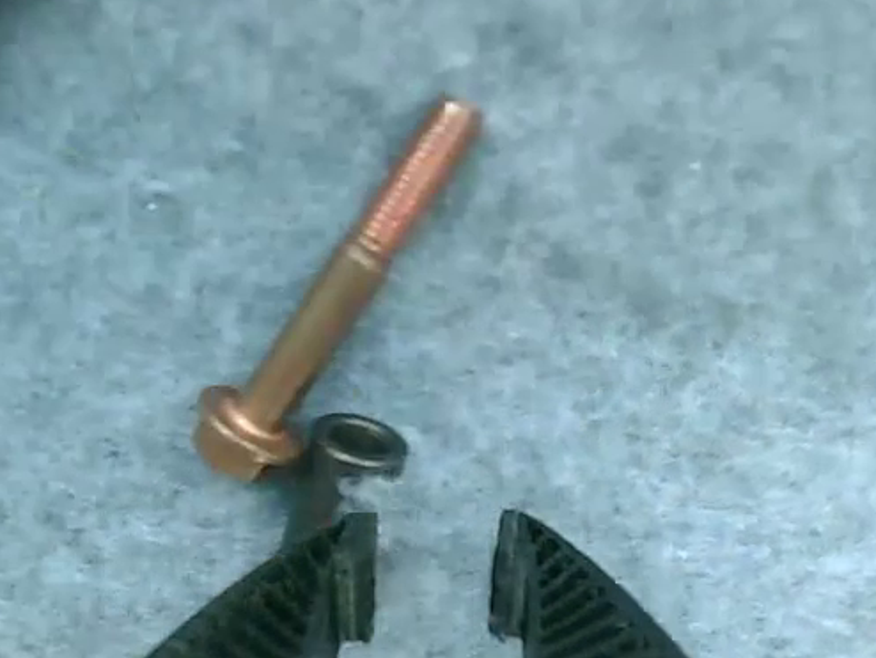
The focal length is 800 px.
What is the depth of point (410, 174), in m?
0.13
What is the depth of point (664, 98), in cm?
12.7
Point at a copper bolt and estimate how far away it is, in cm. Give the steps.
Position in the image: (242, 437)
Edges: (215, 466), (448, 180)
Span in the image = √((448 − 215)² + (466 − 180)²) = 369 px
Physical span ≈ 6.3 cm
Depth = focal length × physical span / span in the image = 800 × 6.3 / 369 = 13.7 cm
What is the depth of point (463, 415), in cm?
14.7
